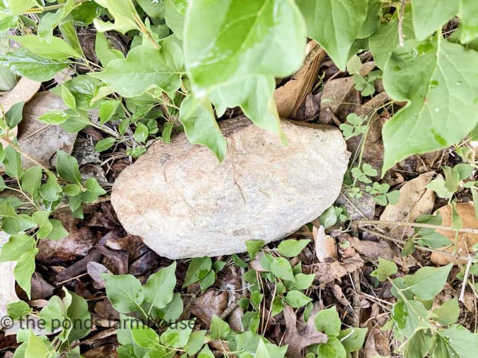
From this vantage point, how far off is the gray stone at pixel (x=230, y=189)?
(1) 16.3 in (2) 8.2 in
(1) 16.3 in
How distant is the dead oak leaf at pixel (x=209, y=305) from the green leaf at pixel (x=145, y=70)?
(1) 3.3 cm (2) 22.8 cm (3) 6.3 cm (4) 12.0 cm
(2) 22.8 cm
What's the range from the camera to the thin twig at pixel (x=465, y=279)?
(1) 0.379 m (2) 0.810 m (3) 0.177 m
(1) 0.379 m
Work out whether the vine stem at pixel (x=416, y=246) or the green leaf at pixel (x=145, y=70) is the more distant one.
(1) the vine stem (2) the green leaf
(1) the vine stem
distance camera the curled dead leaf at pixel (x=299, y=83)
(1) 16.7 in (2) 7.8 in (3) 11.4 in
(1) 16.7 in
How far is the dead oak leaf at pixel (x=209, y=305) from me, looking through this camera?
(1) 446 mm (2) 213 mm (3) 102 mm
(1) 446 mm
